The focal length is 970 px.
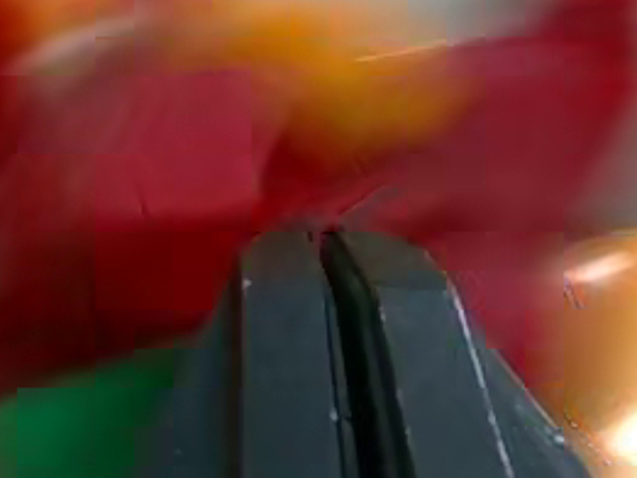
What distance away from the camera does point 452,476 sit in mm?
62

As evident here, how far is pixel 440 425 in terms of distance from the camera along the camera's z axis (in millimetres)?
65

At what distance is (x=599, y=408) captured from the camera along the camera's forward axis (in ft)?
0.428

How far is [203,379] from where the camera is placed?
72mm

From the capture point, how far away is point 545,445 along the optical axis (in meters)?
0.067

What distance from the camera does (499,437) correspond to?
66 mm

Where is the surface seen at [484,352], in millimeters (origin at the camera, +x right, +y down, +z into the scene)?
(12, 8, 73)

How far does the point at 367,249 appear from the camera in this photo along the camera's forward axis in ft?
0.269

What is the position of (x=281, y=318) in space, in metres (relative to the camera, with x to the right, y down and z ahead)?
(-0.003, 0.006, 0.073)

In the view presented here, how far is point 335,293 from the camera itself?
79mm

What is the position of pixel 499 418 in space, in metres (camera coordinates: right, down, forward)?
(0.012, 0.012, 0.067)

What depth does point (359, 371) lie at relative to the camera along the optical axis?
2.81 inches
